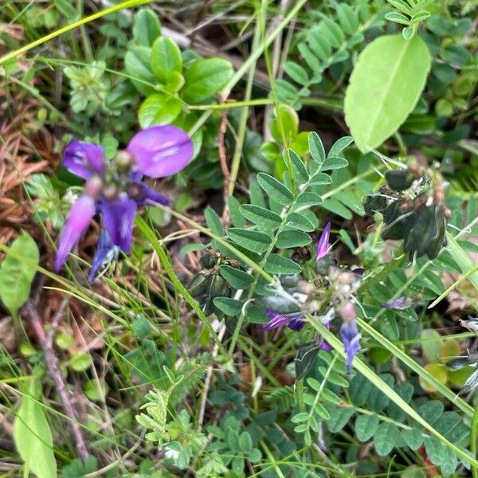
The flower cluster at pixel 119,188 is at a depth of 0.182 m.
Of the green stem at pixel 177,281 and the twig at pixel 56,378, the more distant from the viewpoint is the twig.
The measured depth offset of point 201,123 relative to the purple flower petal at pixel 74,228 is 0.109 m.
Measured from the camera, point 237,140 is 0.293 m away.
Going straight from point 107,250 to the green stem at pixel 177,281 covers 0.017 m.
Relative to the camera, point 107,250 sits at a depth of 0.202 m.
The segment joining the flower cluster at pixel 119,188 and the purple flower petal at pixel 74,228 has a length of 0.012 m.
